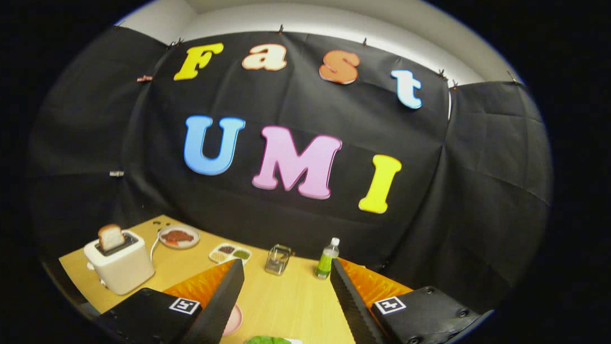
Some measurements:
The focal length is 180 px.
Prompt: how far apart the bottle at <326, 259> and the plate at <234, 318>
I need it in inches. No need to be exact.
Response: about 16in

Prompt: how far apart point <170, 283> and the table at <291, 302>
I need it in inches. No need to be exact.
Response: about 16in

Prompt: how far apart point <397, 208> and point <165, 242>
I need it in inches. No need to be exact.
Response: about 44in

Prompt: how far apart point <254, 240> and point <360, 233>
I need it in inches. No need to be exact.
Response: about 21in

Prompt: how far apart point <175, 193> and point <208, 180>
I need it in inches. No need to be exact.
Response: about 10in

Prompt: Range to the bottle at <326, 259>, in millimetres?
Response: about 596mm

